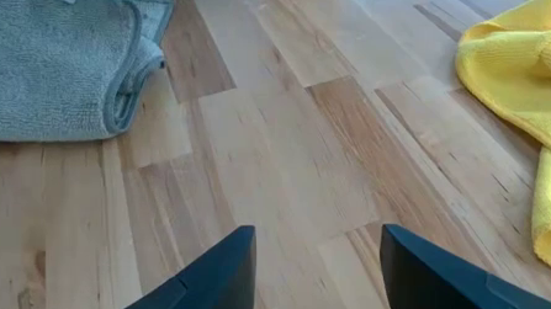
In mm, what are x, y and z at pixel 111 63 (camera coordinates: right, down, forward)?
(-105, -59, 262)

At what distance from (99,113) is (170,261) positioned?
109mm

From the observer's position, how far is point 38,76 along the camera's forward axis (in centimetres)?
26.5

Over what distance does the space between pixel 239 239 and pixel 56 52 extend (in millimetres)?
243

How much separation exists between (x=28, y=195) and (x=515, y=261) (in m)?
0.265

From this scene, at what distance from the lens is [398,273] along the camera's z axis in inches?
3.53

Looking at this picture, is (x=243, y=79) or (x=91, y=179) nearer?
(x=91, y=179)

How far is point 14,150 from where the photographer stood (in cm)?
25.6

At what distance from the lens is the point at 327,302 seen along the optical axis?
0.183 meters

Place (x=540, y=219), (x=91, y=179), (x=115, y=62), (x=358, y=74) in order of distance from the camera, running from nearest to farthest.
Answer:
1. (x=540, y=219)
2. (x=91, y=179)
3. (x=115, y=62)
4. (x=358, y=74)

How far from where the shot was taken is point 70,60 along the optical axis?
0.267m

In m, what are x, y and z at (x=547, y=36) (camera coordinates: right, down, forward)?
(0.178, -0.077, 0.259)

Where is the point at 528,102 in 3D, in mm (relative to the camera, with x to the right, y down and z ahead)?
(164, -33, 256)

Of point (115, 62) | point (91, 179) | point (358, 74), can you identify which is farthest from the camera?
point (358, 74)

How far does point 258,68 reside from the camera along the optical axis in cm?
30.5

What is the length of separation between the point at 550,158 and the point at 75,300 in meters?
0.263

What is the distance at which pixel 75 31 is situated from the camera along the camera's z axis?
27.9cm

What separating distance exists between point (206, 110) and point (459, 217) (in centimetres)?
17.1

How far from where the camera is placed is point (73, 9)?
28.5cm

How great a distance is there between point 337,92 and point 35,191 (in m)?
0.200

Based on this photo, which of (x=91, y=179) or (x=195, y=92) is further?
(x=195, y=92)

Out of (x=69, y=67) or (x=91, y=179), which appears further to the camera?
(x=69, y=67)

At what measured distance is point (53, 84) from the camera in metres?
0.260
